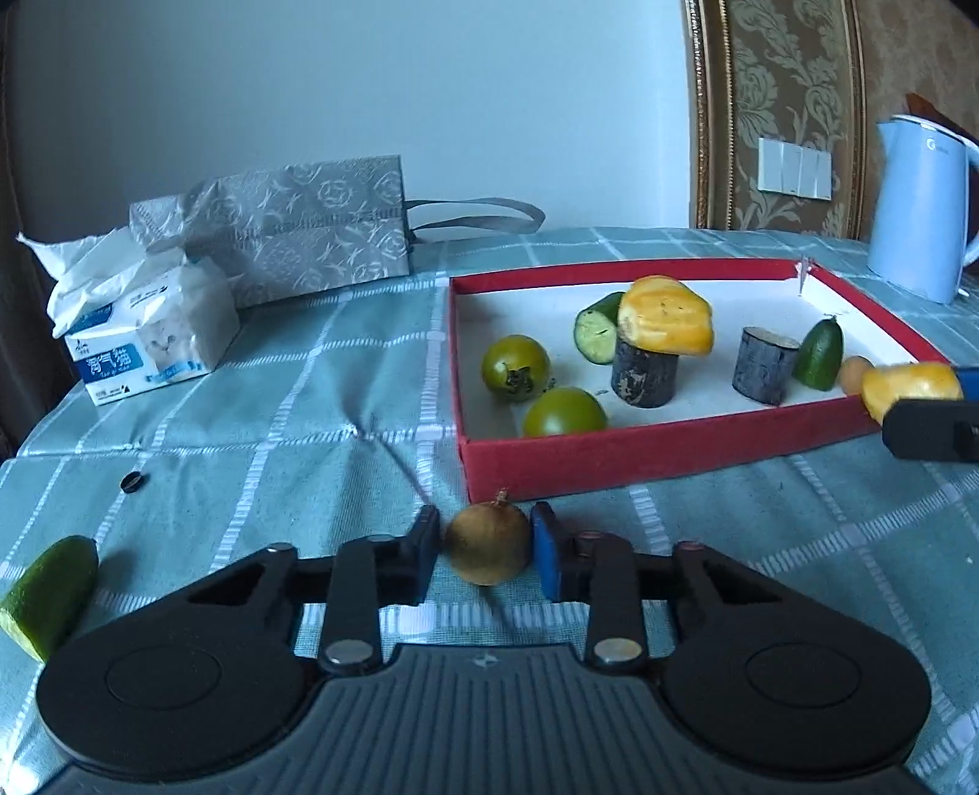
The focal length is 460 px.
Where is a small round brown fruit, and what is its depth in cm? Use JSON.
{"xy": [488, 545], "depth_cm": 13.7}
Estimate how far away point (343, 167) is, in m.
0.355
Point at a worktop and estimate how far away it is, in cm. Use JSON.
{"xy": [294, 441], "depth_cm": 22.3}
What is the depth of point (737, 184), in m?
0.575
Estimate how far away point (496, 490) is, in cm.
17.2
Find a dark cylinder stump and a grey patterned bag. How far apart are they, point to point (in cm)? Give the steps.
Dark cylinder stump: pixel (644, 375), depth ≈ 21.1 cm
Grey patterned bag: pixel (306, 239), depth ≈ 38.3 cm
Difference across the image ≈ 28.0 cm
Depth difference = 38.3 - 21.1 = 17.2 cm
Distance = √(difference across the image² + depth difference²) = √(28.0² + 17.2²) = 32.9 cm
